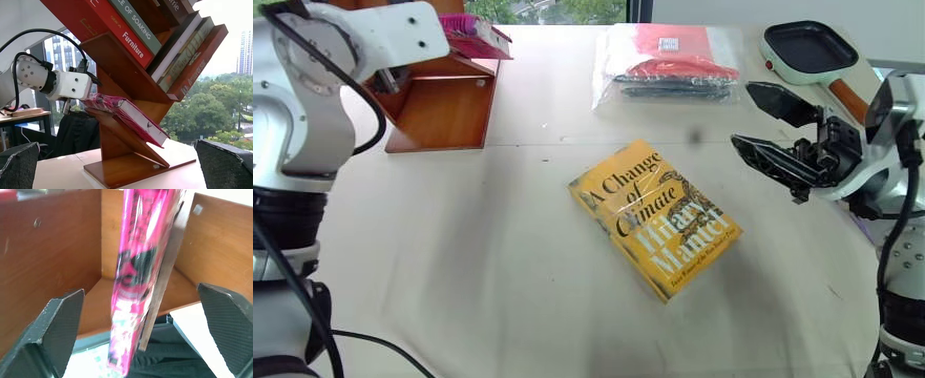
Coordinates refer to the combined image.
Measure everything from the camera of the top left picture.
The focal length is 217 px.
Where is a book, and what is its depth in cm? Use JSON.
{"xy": [126, 110], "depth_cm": 38.5}
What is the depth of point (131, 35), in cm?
38.4
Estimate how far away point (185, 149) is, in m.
0.652
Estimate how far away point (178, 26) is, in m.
0.434
